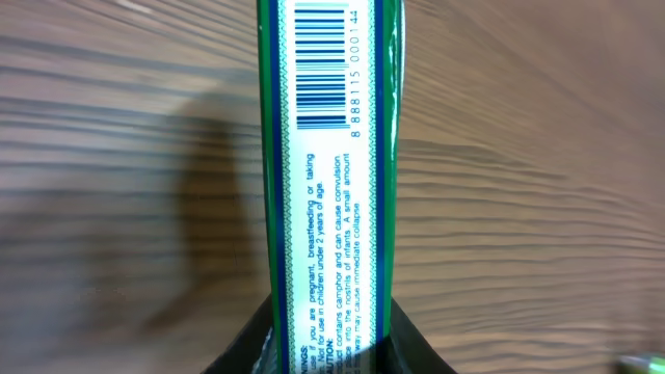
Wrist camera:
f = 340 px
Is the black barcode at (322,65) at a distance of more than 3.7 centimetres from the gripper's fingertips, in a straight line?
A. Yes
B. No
A. Yes
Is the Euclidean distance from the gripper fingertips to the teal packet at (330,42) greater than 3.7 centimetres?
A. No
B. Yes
B. Yes
